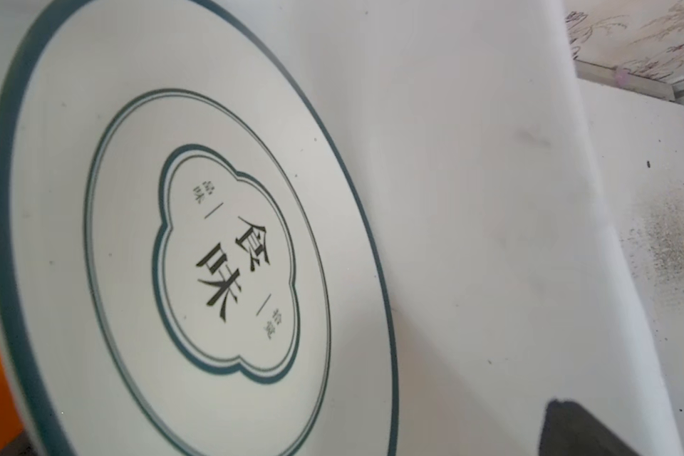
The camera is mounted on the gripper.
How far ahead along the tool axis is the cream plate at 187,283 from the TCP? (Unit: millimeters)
46 mm ahead.

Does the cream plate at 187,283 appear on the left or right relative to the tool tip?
Left!

